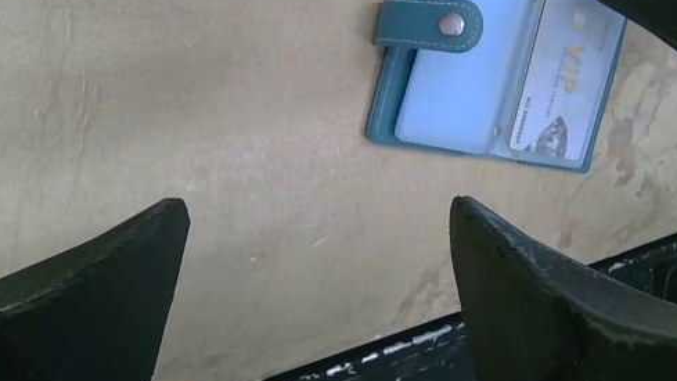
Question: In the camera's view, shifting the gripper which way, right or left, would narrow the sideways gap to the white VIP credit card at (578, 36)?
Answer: right

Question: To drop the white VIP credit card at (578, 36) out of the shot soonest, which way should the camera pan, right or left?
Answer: left

